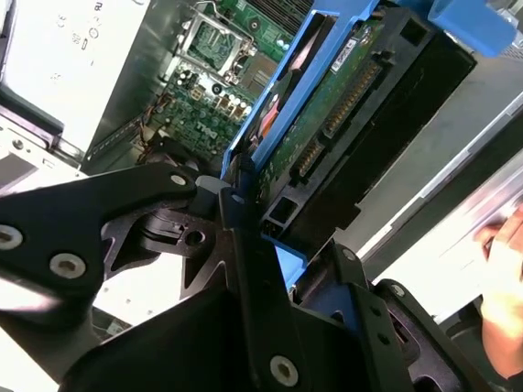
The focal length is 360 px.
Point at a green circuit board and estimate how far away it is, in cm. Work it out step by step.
Position in the image: (328, 93)
Opposite edges: (263, 201), (380, 23)
Span in the image = sqrt((380 - 263)^2 + (201 - 23)^2) = 213 px
True span: about 6.4 cm
Distance = focal length * true span / span in the image = 360 * 6.4 / 213 = 10.8 cm
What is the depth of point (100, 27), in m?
0.24
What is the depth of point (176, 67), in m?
0.39
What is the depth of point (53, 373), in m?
0.06
